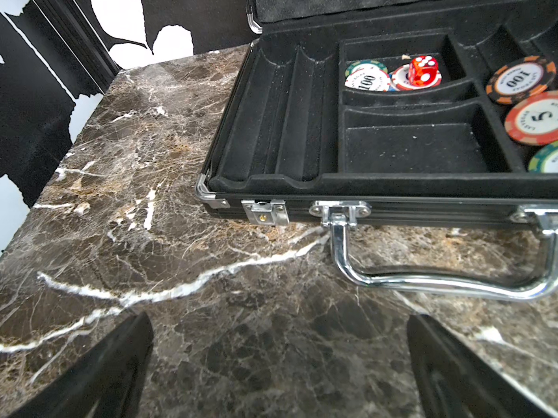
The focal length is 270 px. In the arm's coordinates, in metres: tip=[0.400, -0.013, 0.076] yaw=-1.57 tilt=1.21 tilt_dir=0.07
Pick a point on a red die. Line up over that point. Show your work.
Red die: pixel (423, 69)
Spot straight below the gripper: (299, 359)
Error right in the image ≈ 0.118 m
Error up in the image ≈ 0.182 m
Image right, in the arm's axes = (cos(yaw), sin(yaw)) = (cos(-1.57), sin(-1.57)) = (0.001, -1.000)
Image up, in the arm's axes = (-sin(yaw), cos(yaw)) = (1.000, 0.001)
Move = error right × image right + error up × image up = 0.118 × (0.001, -1.000) + 0.182 × (1.000, 0.001) = (0.182, -0.118) m
Goal = tip + move = (0.400, -0.013) + (0.182, -0.118) = (0.582, -0.131) m
Length of the move = √(0.182² + (-0.118)²) = 0.217 m
Lined up before the move (within 0.02 m)? 0.217 ≥ 0.02, so no
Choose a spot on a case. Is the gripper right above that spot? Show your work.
Case: pixel (274, 131)
Spot straight below the gripper: (299, 359)
Error right in the image ≈ -0.011 m
Error up in the image ≈ 0.156 m
Image right, in the arm's axes = (cos(yaw), sin(yaw)) = (cos(-1.57), sin(-1.57)) = (0.001, -1.000)
Image up, in the arm's axes = (-sin(yaw), cos(yaw)) = (1.000, 0.001)
Move = error right × image right + error up × image up = -0.011 × (0.001, -1.000) + 0.156 × (1.000, 0.001) = (0.156, 0.011) m
Goal = tip + move = (0.400, -0.013) + (0.156, 0.011) = (0.556, -0.002) m
Length of the move = √(0.156² + 0.011²) = 0.156 m
Lined up (within 0.02 m)? 0.156 ≥ 0.02, so no
